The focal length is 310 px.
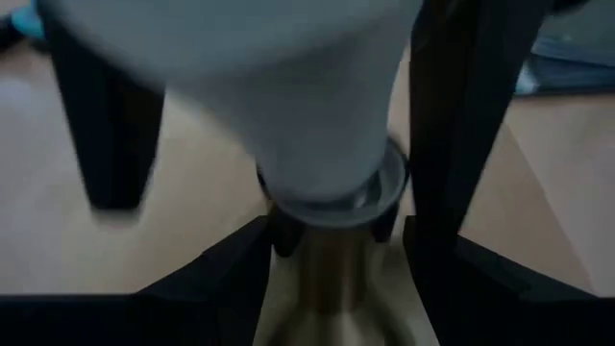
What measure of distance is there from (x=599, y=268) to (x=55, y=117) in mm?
386

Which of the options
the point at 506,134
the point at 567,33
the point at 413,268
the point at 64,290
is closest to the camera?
the point at 413,268

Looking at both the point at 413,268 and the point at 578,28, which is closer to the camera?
the point at 413,268

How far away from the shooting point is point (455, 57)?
7.4 centimetres

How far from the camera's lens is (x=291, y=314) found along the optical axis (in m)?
0.136

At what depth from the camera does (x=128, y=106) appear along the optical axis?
68mm

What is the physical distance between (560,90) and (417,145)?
0.242 m

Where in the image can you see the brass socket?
(331,279)

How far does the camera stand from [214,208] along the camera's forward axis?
0.186 metres

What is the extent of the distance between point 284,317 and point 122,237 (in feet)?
0.341

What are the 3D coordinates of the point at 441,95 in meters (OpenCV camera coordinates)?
(0.033, -0.020, 0.078)

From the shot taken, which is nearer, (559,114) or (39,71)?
(559,114)

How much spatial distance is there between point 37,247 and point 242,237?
0.159m

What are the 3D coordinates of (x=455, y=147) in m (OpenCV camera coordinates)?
(0.035, -0.007, 0.075)

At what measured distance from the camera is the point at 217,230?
0.175 meters

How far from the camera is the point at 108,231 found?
0.176 m

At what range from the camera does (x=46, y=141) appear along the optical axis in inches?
9.30

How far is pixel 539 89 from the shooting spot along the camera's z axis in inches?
9.67
